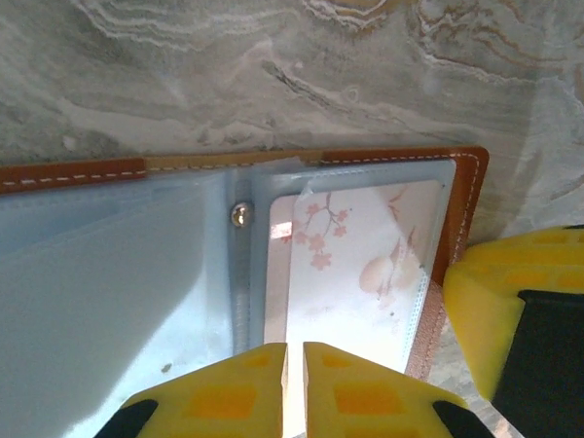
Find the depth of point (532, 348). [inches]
It's 3.8 in away.
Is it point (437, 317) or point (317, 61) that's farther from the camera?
Point (437, 317), I'd say.
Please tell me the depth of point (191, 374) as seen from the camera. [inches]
Close to 2.8 in.
